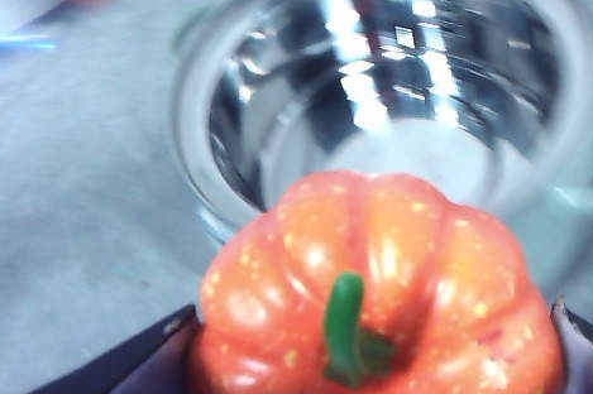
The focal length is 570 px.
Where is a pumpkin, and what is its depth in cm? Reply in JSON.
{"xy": [377, 340], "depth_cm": 9.9}
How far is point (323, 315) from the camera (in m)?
0.099
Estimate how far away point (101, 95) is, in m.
0.552
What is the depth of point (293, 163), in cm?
42.7
